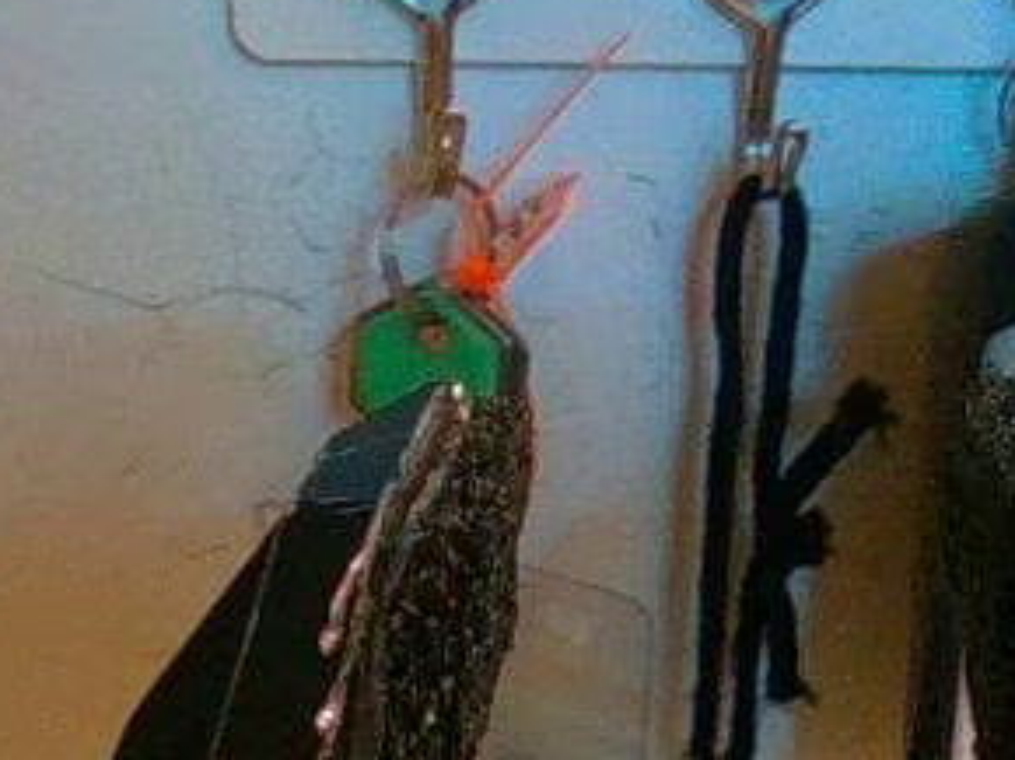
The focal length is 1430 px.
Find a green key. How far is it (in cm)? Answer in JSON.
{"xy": [418, 341], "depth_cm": 14.4}
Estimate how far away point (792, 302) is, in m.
0.149
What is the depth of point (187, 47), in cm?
13.8
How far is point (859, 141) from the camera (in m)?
0.147
